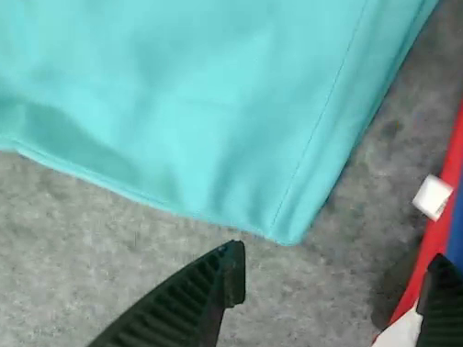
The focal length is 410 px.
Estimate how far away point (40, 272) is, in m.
0.229
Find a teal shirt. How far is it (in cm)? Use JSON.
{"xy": [175, 76], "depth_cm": 16.5}
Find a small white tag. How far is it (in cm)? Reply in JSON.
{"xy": [429, 196], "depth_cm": 18.2}
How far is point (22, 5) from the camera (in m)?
0.153
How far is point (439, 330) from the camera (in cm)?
9.4
